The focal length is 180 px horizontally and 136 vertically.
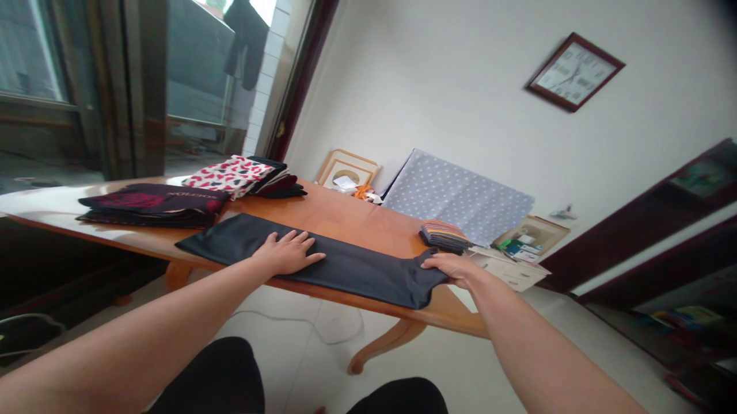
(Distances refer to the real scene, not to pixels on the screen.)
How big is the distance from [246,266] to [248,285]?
0.119 ft

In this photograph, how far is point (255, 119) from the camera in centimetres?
132.1

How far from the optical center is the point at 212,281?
0.787ft

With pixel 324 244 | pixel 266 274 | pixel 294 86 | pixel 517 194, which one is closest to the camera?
pixel 266 274

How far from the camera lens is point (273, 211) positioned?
2.005 ft

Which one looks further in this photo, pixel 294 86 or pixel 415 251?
pixel 294 86

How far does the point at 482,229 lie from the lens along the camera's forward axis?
1.844 metres

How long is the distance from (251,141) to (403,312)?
172.3cm

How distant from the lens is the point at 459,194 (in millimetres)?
1640

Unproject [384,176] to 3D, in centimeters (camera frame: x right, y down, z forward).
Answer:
(13.7, -44.9, 171.4)

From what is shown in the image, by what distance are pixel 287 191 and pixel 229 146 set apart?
132.9cm

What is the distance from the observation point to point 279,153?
1.414 meters

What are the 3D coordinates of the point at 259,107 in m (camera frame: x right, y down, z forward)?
(-0.761, -0.955, 1.263)

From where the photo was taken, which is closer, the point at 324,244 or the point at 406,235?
the point at 324,244

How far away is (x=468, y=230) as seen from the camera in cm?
184.5

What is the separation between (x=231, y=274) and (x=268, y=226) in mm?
241

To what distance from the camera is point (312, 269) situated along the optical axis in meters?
0.413

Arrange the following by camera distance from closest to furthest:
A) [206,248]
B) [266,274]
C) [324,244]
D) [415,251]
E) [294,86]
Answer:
1. [266,274]
2. [206,248]
3. [324,244]
4. [415,251]
5. [294,86]

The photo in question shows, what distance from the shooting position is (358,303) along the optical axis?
0.389 metres

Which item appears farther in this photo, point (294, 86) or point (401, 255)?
point (294, 86)

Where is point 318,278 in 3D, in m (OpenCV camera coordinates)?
(-0.112, 0.192, 0.398)

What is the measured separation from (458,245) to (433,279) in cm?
46.5

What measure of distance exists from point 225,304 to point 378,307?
284mm
